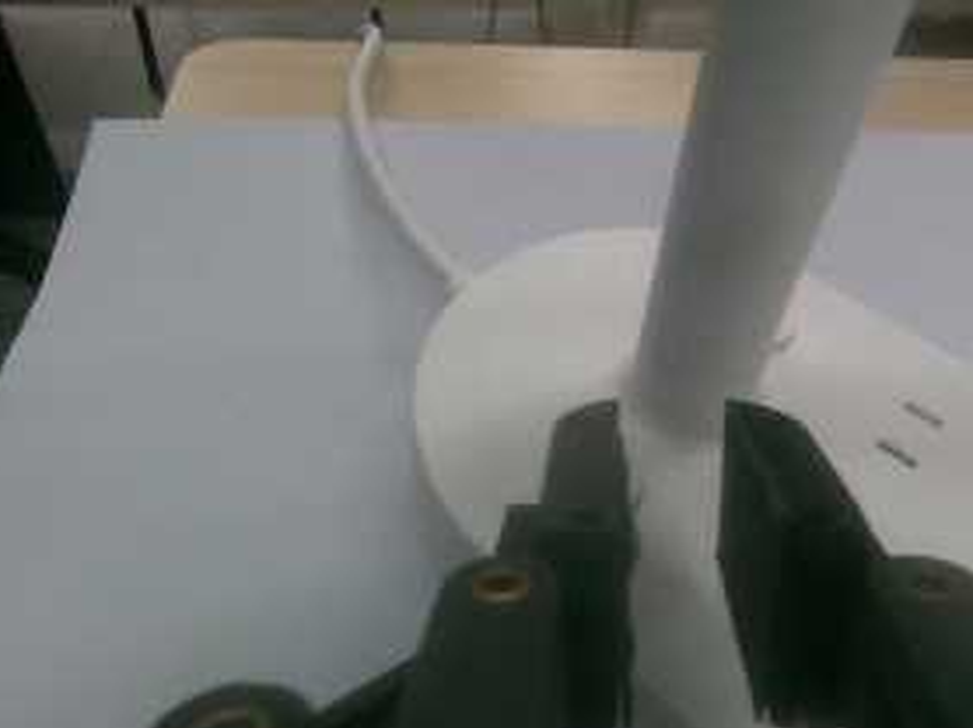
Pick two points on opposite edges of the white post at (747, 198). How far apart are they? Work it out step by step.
Actual span ≈ 2.0 cm
Endpoints: (681, 172), (817, 227)
Span in the image = √((817 − 681)² + (227 − 172)²) = 147 px
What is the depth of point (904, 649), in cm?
6.1
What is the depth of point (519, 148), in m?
0.245
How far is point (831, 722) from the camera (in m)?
0.079
